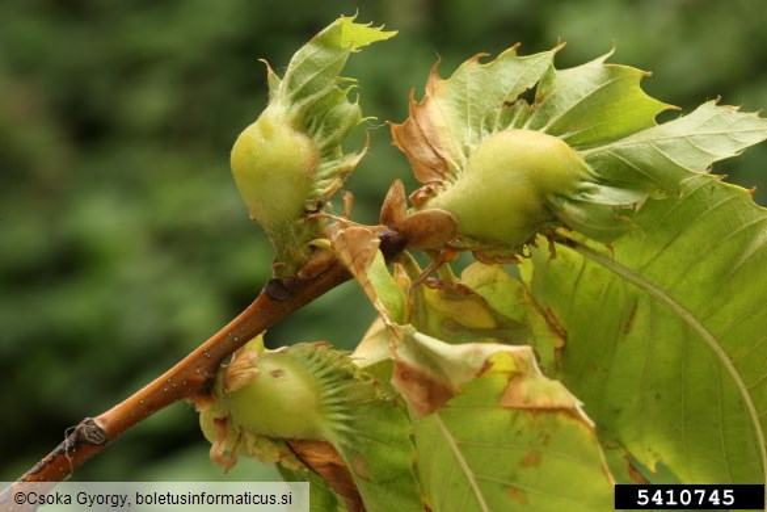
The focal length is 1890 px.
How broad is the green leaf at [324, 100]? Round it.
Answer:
1 centimeter
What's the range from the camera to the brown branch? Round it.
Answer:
21 centimeters
